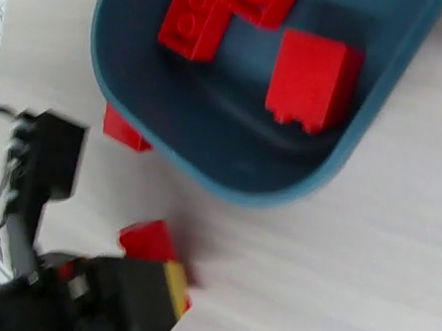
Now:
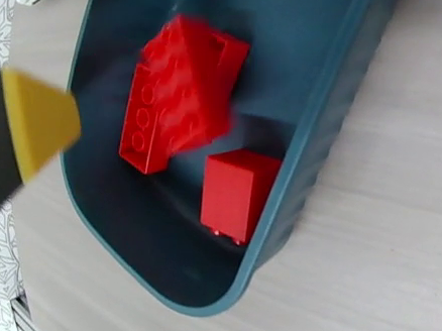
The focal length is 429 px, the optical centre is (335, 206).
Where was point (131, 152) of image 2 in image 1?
[175, 37]
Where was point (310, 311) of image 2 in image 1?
[369, 223]
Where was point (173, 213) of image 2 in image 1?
[213, 107]
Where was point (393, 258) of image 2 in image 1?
out of view
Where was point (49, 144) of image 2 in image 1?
moved
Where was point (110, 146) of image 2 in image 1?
[148, 29]
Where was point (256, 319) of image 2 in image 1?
[298, 235]
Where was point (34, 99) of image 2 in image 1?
moved
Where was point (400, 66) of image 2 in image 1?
out of view
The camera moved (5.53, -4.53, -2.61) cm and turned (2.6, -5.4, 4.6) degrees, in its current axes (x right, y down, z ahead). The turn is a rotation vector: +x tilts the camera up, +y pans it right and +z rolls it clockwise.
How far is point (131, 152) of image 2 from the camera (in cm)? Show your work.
In image 1: (175, 37)
Lens distortion: too large to triangulate
Estimated depth ~ 25.6 cm
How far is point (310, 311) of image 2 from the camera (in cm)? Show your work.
In image 1: (369, 223)
Lens distortion: small
With the camera's turn undone = (369, 223) rotated by (-2.6, 5.4, -4.6) degrees = (412, 238)
Parallax in x = 412 - 310 = 102 px
Pixels from centre = 412 - 335 = 77 px
Depth = (focal length * move right - pixels from centre * move ahead) / parallax = (429 * 5.53 - 77 * (-2.61)) / 102 = (2372.37 - (-200.97)) / 102 = 2573.34 / 102 = 25.2 cm
